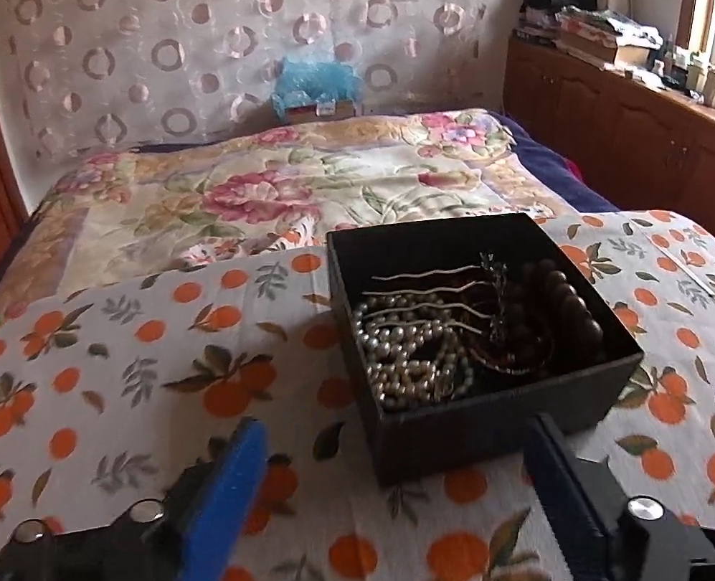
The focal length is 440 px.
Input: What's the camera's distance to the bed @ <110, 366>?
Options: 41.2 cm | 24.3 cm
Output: 24.3 cm
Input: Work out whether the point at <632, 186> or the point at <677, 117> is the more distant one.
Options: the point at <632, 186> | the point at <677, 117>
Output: the point at <632, 186>
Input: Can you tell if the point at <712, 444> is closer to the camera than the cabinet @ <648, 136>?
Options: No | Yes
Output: Yes
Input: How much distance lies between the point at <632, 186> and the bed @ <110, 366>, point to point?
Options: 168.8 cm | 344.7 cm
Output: 168.8 cm
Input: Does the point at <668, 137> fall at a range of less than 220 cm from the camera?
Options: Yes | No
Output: Yes
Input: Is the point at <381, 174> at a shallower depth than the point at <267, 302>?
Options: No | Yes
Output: No
